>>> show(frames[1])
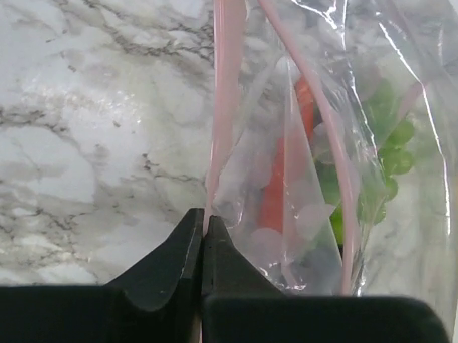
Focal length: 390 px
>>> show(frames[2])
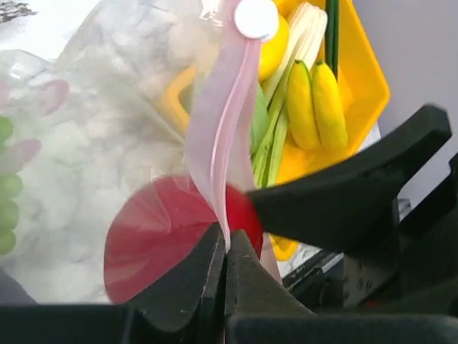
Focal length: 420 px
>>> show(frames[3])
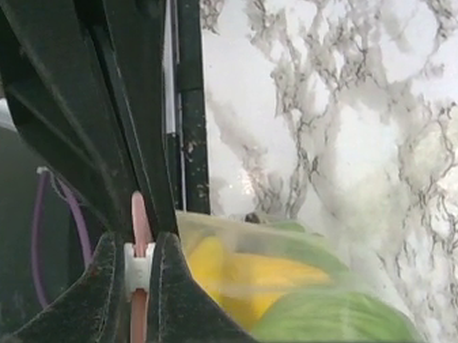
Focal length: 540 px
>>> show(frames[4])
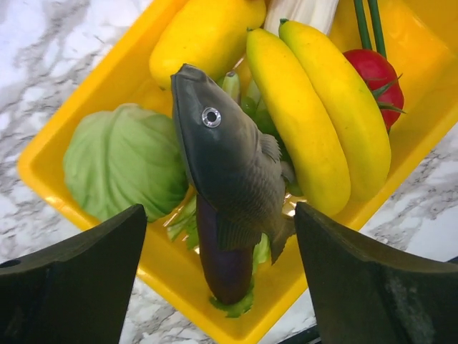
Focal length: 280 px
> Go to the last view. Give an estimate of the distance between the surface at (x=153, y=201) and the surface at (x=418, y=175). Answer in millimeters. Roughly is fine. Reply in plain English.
The 3D distance between the surface at (x=153, y=201) and the surface at (x=418, y=175) comes to 273 mm.
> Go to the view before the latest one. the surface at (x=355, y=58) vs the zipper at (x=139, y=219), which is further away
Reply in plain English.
Between the surface at (x=355, y=58) and the zipper at (x=139, y=219), the greater distance from the camera belongs to the surface at (x=355, y=58).
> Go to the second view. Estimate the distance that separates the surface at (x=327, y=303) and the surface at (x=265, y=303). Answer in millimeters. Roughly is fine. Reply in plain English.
The surface at (x=327, y=303) and the surface at (x=265, y=303) are 571 mm apart.
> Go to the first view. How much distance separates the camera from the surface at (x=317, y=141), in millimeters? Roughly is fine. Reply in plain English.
The distance between the lens and the surface at (x=317, y=141) is 331 mm.
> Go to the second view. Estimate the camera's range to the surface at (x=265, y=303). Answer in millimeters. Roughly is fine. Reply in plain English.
The z-distance from the camera to the surface at (x=265, y=303) is 80 mm.
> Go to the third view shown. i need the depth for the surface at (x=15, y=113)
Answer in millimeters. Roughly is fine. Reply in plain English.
Along the camera's viewing axis, the surface at (x=15, y=113) is 180 mm out.
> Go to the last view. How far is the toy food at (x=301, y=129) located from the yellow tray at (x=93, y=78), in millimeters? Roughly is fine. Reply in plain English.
Straight-line distance, the toy food at (x=301, y=129) to the yellow tray at (x=93, y=78): 162 mm.
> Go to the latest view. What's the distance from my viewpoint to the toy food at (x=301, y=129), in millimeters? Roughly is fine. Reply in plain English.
The camera sees the toy food at (x=301, y=129) at a depth of 187 mm.
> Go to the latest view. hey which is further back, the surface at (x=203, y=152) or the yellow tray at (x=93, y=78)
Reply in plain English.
Comparing the yellow tray at (x=93, y=78) and the surface at (x=203, y=152), the more distant object is the yellow tray at (x=93, y=78).
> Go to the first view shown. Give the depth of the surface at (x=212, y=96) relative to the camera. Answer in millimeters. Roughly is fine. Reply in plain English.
The surface at (x=212, y=96) lies at roughly 328 mm from the camera.
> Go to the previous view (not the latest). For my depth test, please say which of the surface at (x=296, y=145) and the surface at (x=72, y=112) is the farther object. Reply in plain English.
Between the surface at (x=296, y=145) and the surface at (x=72, y=112), the greater distance from the camera belongs to the surface at (x=296, y=145).
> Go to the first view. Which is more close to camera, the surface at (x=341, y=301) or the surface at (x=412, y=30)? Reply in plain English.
Measured from the camera, the closer of the surface at (x=341, y=301) and the surface at (x=412, y=30) is the surface at (x=341, y=301).
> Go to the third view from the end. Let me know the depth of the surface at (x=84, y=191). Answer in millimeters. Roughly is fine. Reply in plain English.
The camera is separated from the surface at (x=84, y=191) by 406 mm.
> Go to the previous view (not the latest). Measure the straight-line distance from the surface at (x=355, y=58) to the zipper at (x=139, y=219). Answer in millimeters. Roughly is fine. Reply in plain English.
In the real scene, the surface at (x=355, y=58) and the zipper at (x=139, y=219) are separated by 403 mm, point to point.
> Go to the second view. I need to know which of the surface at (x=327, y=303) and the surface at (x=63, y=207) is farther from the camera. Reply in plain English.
Of the two, the surface at (x=327, y=303) and the surface at (x=63, y=207), the farther is the surface at (x=327, y=303).
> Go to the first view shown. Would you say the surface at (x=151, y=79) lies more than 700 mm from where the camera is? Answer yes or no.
no
